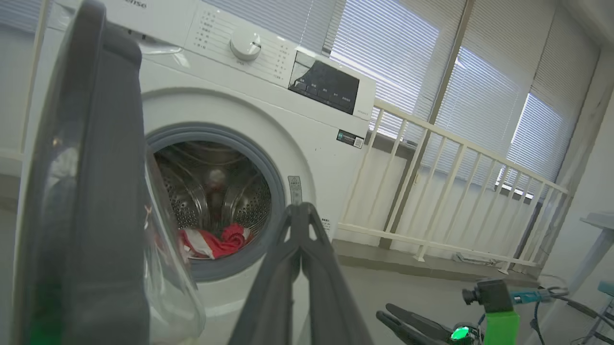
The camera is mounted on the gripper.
Input: What's the spatial distance between the clothes at [216, 242] and the point at [392, 177]?
Output: Around 128 cm, point to point.
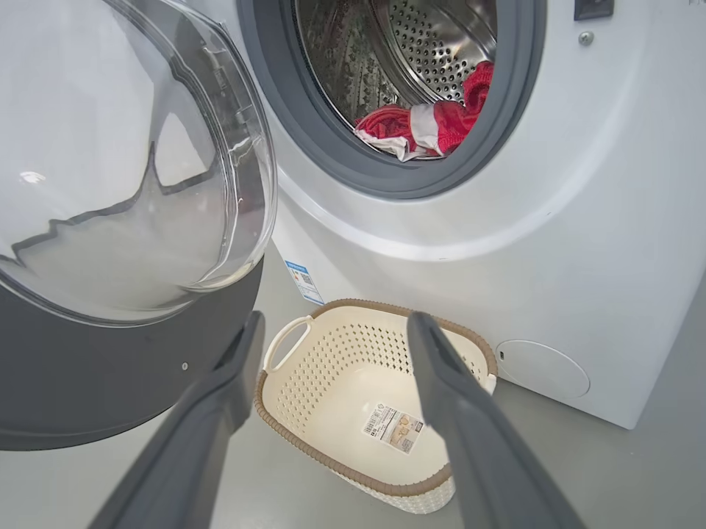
Input: What's the spatial distance between the basket at [362, 367] and the clothes at [434, 121]?
Output: Around 38 cm, point to point.
